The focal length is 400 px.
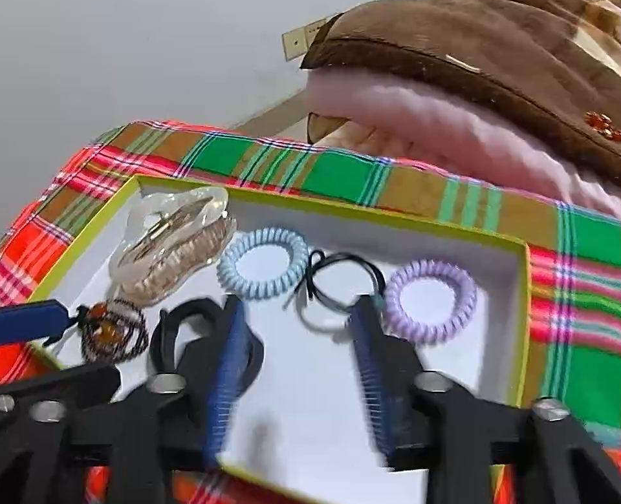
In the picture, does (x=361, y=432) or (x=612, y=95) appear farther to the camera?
(x=612, y=95)

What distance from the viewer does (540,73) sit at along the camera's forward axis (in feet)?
1.21

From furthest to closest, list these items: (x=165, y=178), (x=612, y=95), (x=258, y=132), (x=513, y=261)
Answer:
(x=258, y=132) > (x=612, y=95) > (x=165, y=178) > (x=513, y=261)

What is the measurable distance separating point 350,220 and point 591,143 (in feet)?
0.91

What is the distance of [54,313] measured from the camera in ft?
0.52

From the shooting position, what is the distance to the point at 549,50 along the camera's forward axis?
39.6cm

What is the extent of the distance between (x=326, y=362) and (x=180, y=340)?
0.281 feet

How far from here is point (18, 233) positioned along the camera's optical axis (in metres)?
0.30

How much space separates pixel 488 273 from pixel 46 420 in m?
0.21

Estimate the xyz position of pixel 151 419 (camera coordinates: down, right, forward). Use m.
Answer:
(0.034, -0.031, 0.070)

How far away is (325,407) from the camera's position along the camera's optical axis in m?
0.19

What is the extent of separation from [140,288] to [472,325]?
0.630 ft

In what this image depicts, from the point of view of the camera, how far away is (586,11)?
0.47 m

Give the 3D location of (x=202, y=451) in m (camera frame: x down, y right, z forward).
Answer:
(0.040, -0.021, 0.070)

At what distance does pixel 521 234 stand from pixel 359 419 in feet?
0.51

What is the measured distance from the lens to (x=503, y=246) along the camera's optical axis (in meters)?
0.20

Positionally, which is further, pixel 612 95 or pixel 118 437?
pixel 612 95

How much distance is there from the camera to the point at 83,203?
0.32 meters

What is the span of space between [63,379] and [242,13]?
3.509 ft

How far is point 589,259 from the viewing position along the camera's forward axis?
211 mm

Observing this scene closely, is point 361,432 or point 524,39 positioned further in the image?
point 524,39

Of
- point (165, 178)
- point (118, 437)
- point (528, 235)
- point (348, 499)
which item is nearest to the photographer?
point (118, 437)

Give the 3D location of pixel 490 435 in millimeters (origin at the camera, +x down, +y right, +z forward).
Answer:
(39, 37, 71)
